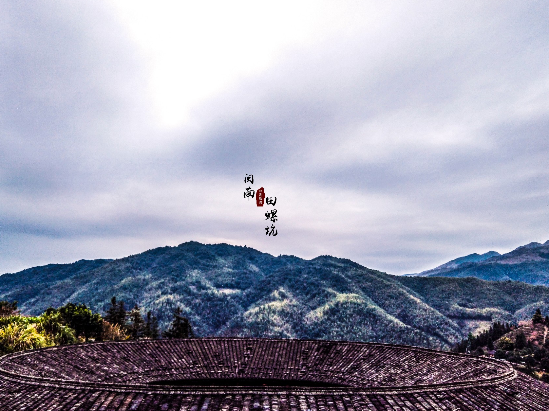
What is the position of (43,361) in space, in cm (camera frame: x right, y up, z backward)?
(-1012, -688, -1612)

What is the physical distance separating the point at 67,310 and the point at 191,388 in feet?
105

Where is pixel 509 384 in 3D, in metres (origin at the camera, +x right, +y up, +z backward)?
(7.99, -6.15, -13.13)

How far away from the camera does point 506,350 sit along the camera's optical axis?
47182mm

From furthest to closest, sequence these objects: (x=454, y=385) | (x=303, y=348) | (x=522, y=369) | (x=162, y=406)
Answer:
(x=522, y=369), (x=303, y=348), (x=454, y=385), (x=162, y=406)

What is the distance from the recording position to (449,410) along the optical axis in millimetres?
10801

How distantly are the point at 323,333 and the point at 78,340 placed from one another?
54402 millimetres

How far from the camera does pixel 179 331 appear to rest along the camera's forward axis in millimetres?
55375

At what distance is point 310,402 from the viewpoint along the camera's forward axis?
1055 centimetres

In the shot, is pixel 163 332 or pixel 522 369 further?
pixel 163 332

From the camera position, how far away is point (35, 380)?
11.7 m

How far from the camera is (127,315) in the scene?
59941 millimetres

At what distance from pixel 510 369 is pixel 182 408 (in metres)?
12.3

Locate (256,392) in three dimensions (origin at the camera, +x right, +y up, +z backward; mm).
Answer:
(-513, -5375, -10715)

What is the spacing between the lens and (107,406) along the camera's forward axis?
10.0 metres

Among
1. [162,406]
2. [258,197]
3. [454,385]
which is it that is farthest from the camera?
[258,197]

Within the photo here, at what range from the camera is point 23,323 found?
28148 mm

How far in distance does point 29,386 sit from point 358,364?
14.3m

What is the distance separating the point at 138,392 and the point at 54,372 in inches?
289

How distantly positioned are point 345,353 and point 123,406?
13418 mm

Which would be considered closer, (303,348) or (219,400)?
(219,400)

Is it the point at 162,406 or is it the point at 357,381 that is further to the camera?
the point at 357,381

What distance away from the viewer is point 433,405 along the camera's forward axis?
10953 millimetres
